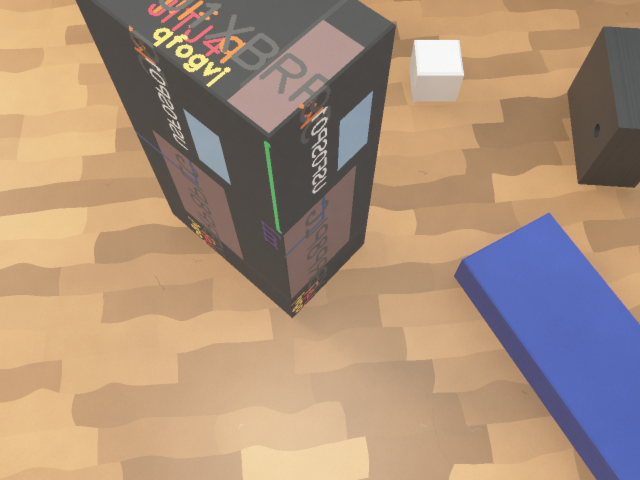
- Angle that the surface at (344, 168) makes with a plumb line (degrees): 0
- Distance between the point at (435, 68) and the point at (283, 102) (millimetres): 195
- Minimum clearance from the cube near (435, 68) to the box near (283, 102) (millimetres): 89
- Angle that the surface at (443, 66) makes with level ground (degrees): 1
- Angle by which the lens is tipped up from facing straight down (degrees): 25
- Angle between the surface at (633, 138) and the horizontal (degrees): 90
